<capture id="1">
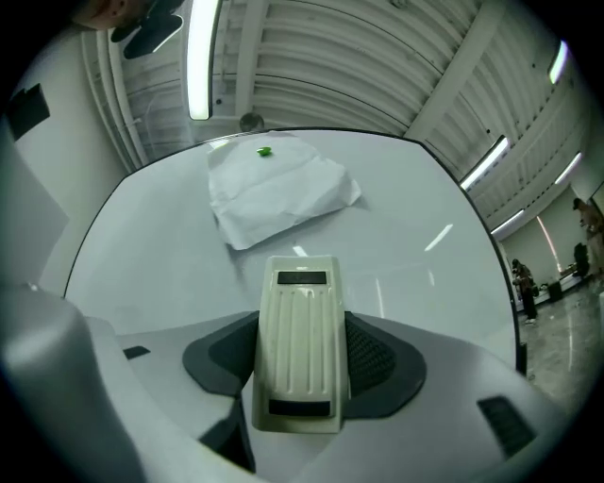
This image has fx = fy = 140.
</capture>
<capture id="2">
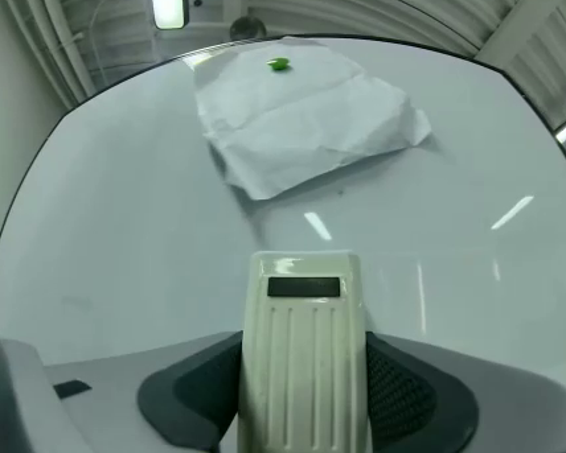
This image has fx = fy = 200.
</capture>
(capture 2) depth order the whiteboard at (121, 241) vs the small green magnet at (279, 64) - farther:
small green magnet
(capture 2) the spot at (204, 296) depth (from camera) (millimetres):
124
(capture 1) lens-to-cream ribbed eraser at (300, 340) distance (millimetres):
72
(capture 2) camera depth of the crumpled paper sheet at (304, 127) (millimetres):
165
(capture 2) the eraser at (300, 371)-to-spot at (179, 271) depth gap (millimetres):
64
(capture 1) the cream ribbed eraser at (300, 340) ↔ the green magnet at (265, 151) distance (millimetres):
309
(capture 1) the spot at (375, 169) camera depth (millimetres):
231
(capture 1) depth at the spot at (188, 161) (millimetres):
288
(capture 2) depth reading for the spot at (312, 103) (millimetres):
184
